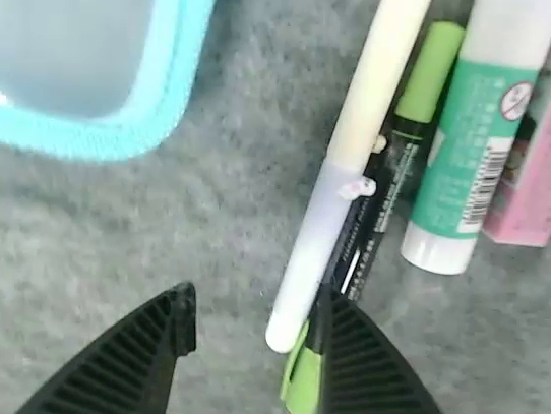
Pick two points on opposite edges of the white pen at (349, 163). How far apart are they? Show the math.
Physical span ≈ 1.2 cm
Edge pixels: (326, 155), (363, 169)
Span in the image = √((363 - 326)² + (169 - 155)²) = 40 px
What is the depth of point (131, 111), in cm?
12.0
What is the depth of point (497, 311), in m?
0.166
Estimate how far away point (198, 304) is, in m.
0.167
